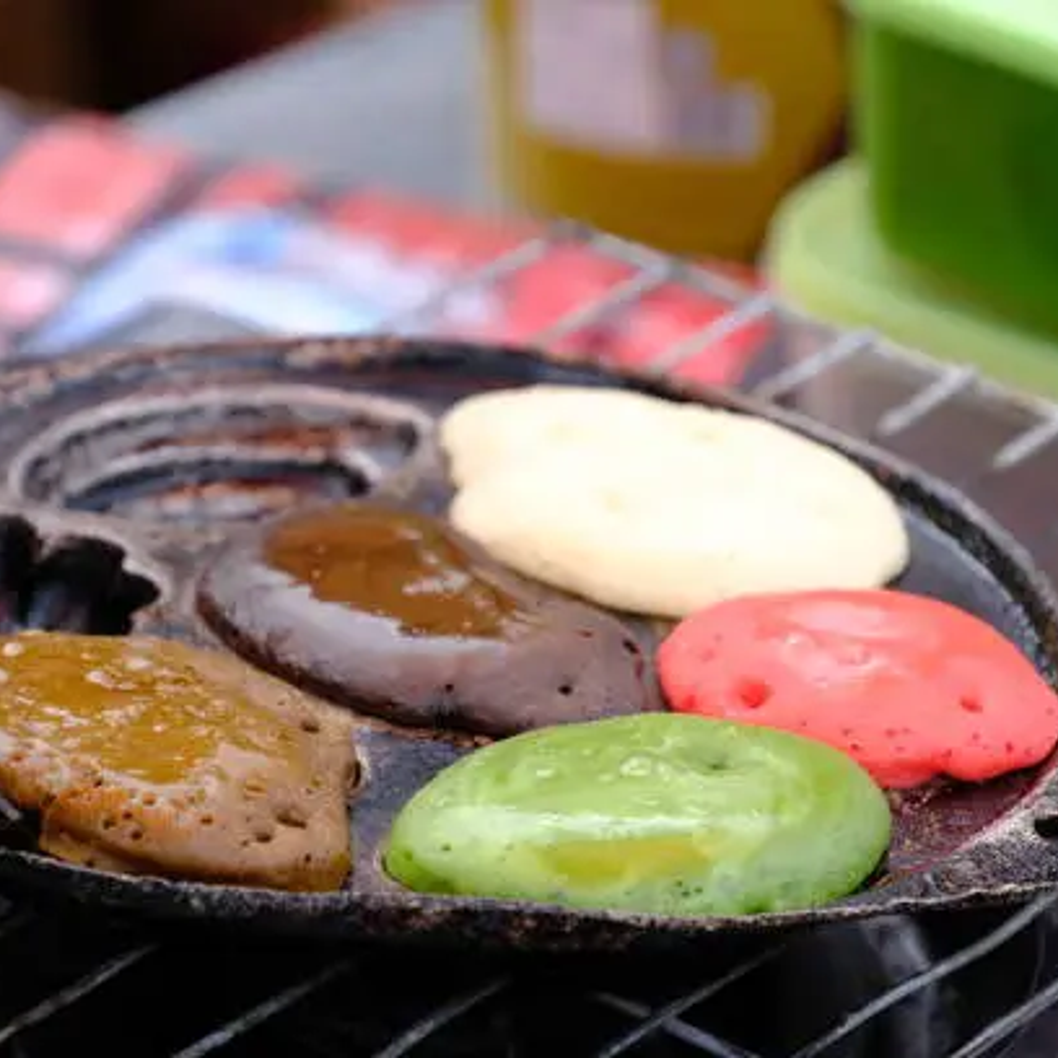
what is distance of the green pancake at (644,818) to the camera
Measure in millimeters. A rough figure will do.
515
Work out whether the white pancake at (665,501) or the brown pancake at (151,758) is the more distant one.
white pancake
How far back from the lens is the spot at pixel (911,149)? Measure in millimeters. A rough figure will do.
782
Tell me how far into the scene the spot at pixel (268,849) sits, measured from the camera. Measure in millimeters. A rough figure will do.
515
